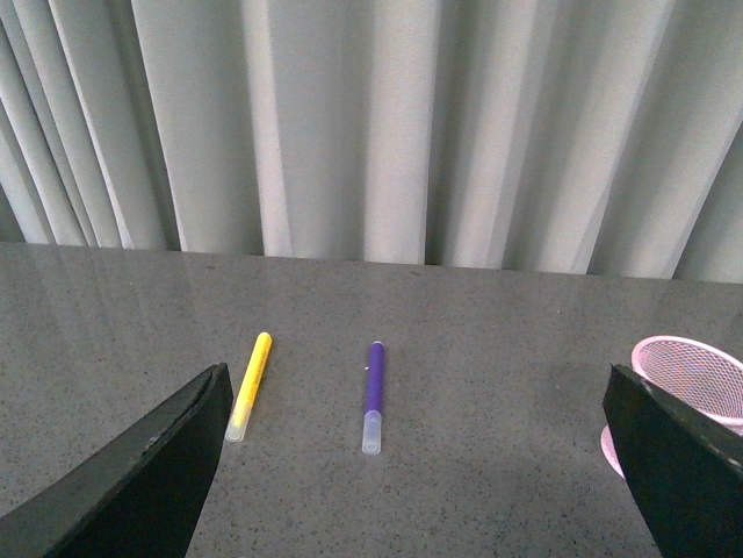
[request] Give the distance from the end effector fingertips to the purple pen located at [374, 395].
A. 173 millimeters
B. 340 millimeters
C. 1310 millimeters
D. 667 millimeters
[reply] B
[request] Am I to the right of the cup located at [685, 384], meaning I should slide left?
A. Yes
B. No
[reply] B
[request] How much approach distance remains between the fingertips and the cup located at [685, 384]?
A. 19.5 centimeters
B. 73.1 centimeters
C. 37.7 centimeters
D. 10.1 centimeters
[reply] A
